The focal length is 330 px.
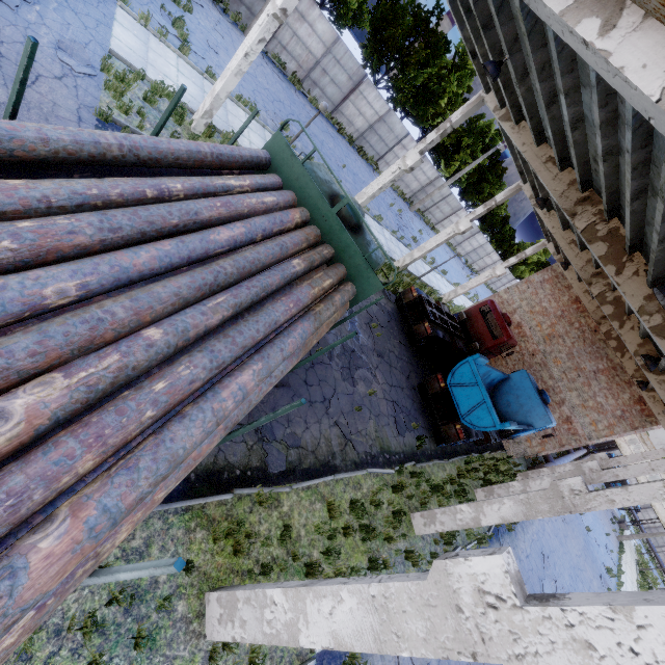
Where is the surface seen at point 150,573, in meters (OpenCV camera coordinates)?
(-0.97, 1.28, 1.76)

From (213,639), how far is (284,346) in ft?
15.6

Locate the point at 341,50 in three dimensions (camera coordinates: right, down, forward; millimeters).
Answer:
(564, -18003, 21219)

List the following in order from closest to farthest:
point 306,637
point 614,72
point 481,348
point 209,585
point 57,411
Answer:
point 57,411, point 614,72, point 306,637, point 209,585, point 481,348

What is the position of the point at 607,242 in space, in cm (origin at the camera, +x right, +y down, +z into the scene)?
(721, -236, 873)

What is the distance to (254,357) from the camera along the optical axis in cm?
361

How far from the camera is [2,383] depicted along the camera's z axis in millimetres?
2008

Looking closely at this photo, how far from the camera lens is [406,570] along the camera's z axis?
917cm

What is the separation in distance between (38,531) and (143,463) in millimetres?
604

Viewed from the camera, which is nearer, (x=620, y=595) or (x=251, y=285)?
(x=620, y=595)

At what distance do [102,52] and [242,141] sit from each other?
15.7 ft

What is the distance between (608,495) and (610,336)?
14.5m

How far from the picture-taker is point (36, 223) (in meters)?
2.47

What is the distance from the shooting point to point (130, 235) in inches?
122

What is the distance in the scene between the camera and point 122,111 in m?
8.61

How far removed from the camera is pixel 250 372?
11.3 feet

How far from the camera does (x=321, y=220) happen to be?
6.09 m

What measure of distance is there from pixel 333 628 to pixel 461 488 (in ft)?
36.2

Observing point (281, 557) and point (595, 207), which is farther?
point (595, 207)

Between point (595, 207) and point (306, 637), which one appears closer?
point (306, 637)

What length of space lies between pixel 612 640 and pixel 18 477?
13.3 feet

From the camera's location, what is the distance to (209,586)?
5.48 meters

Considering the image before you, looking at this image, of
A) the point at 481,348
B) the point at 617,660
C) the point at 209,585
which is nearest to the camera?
the point at 617,660
